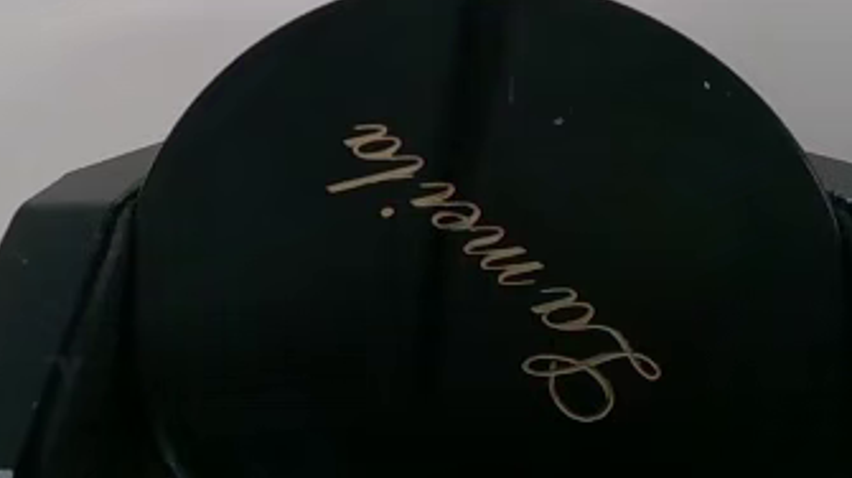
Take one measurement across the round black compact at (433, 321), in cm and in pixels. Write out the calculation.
Physical span ≈ 4.8 cm
Opposite edges: (136, 321), (845, 321)
Span in the image = 845 - 136 = 709 px
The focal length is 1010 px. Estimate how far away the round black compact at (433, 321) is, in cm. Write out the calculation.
Distance = focal length * physical span / span in the image = 1010 * 4.8 / 709 = 6.8 cm
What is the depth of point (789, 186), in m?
0.07
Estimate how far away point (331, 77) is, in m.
0.08
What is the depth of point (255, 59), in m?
0.08
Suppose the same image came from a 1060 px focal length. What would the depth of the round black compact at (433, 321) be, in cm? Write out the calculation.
Distance = focal length * physical span / span in the image = 1060 * 4.8 / 709 = 7.2 cm
